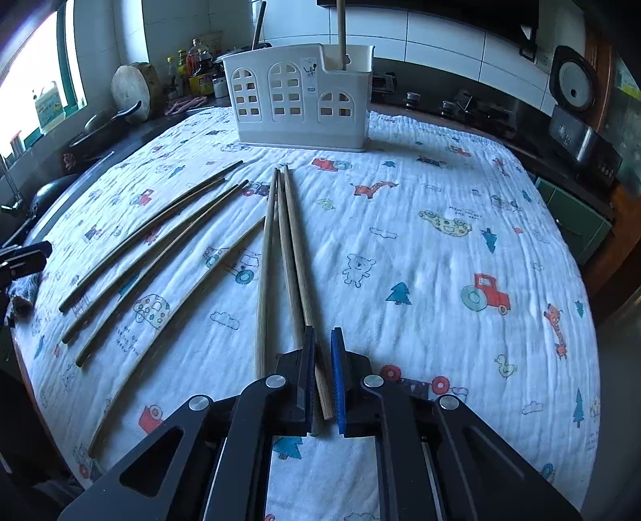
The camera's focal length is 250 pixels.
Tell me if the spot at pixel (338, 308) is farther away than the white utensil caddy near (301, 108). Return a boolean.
false
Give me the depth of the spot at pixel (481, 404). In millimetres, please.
approx. 104 mm
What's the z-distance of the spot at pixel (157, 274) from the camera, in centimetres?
approx. 16.9 cm
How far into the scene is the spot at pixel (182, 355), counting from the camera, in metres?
approx. 0.129 m
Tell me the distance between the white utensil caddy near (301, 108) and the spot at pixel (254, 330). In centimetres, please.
approx. 26.1 cm
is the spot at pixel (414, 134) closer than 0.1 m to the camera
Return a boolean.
false
